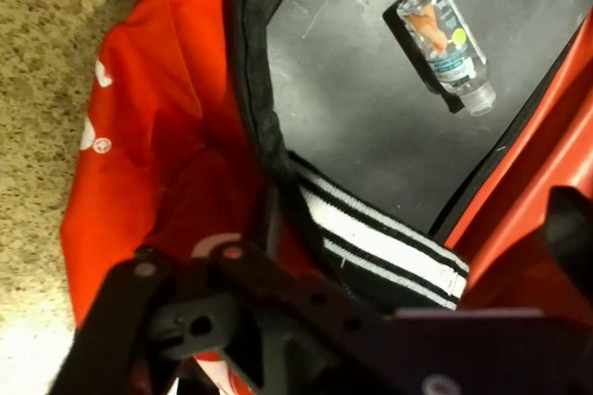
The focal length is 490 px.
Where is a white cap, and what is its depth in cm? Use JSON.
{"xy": [478, 100], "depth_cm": 35.1}
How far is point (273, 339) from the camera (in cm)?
9.4
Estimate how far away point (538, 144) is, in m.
0.397
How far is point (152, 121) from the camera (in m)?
0.264
